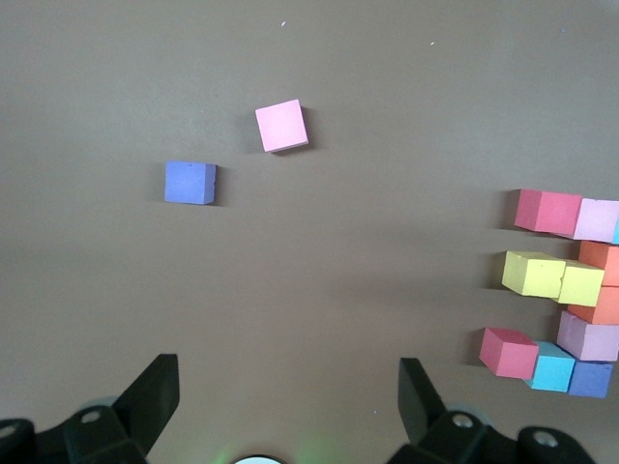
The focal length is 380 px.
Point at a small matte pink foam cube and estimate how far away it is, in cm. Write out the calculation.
Position in the image: (508, 353)
Endpoints: (504, 376), (514, 329)
Size in pixels = √((514 − 504)² + (376 − 329)²) = 48 px
Physical size ≈ 8.1 cm
Distance = focal length × physical size / size in pixels = 380 × 8.1 / 48 = 64.1 cm
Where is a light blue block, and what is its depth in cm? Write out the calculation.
Position in the image: (555, 364)
Endpoints: (545, 390), (557, 346)
Size in pixels = √((557 − 545)² + (390 − 346)²) = 46 px
Physical size ≈ 7.6 cm
Distance = focal length × physical size / size in pixels = 380 × 7.6 / 46 = 62.8 cm
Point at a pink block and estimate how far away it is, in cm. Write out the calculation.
Position in the image: (280, 121)
Endpoints: (276, 104), (287, 148)
Size in pixels = √((287 − 276)² + (148 − 104)²) = 45 px
Physical size ≈ 6.3 cm
Distance = focal length × physical size / size in pixels = 380 × 6.3 / 45 = 53.2 cm
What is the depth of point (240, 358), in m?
0.656
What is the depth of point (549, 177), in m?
0.602
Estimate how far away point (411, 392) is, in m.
0.131
